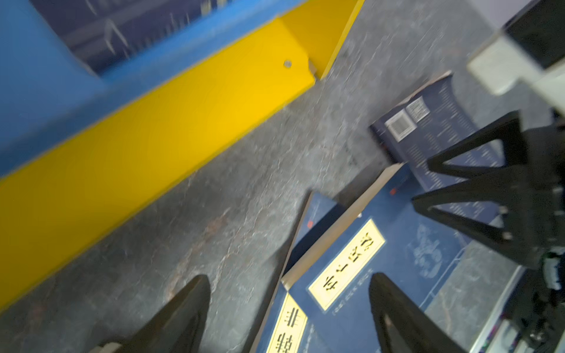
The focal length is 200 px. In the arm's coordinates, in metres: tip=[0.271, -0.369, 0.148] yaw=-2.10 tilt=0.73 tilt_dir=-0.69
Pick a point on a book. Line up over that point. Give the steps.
Book: pixel (381, 238)
Where the gripper would land: (266, 254)
Offset right in the picture ≈ 0.121 m
Offset up in the picture ≈ 0.016 m
Picture right, in the arm's axes = (cos(yaw), sin(yaw)) = (cos(-2.10), sin(-2.10)) = (-0.505, -0.863)
Picture up, in the arm's axes = (-sin(yaw), cos(yaw)) = (0.863, -0.505)
Move = offset right * picture right + offset up * picture up = 0.121 * (-0.505, -0.863) + 0.016 * (0.863, -0.505) = (-0.047, -0.113) m
Goal = tip + move = (0.271, -0.369) + (-0.047, -0.113) = (0.224, -0.482) m
Distance to move = sqrt((-0.047)^2 + (-0.113)^2) = 0.122 m
Lined up to begin with (within 0.02 m)? 0.122 >= 0.02, so no
